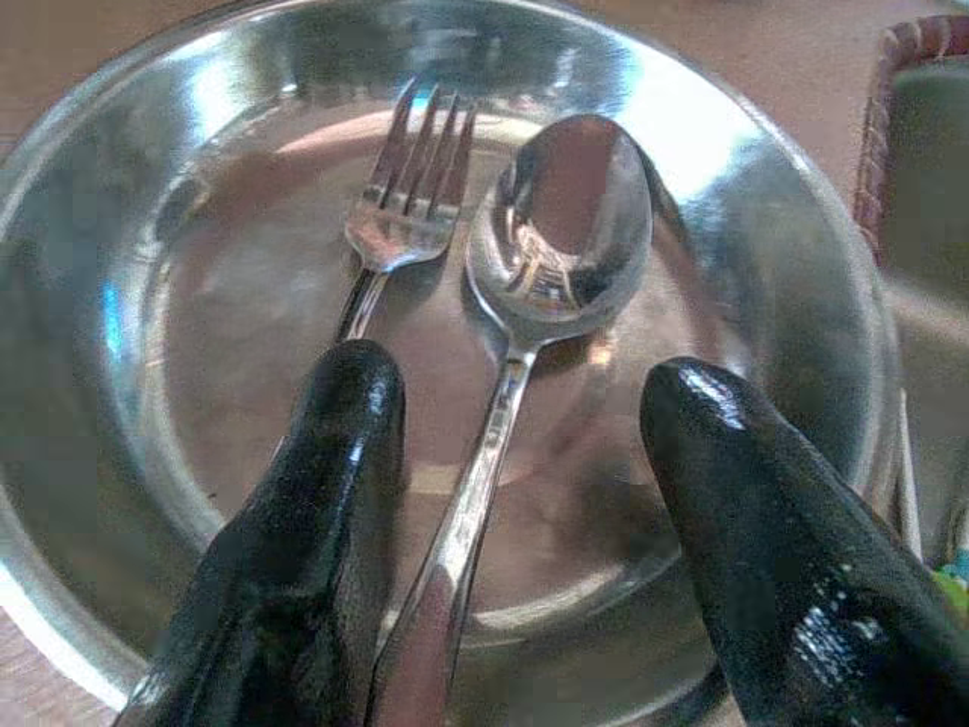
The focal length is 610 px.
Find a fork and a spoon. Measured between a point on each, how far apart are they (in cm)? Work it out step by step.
Fork: pixel (401, 220), depth ≈ 14.0 cm
Spoon: pixel (563, 223), depth ≈ 13.2 cm
Difference across the image ≈ 3.6 cm
Depth difference = 14.0 − 13.2 = 0.8 cm
Straight-line distance = √(difference across the image² + depth difference²) = √(3.6² + 0.8²) = 3.7 cm
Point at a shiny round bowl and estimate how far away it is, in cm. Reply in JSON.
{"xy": [179, 265], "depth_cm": 13.4}
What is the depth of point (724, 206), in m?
0.146
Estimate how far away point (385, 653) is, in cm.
8.2
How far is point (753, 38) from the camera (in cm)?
23.3
